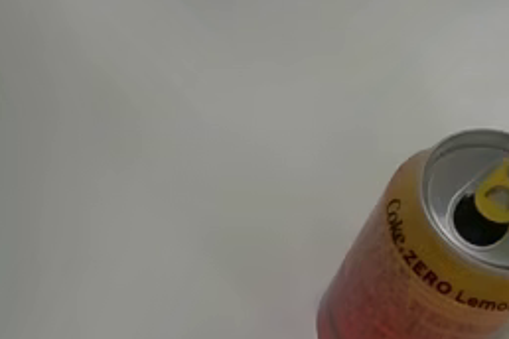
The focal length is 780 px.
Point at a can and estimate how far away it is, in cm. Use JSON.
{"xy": [462, 241], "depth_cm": 24.2}
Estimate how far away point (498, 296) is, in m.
0.241
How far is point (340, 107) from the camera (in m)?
0.421
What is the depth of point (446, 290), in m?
0.245
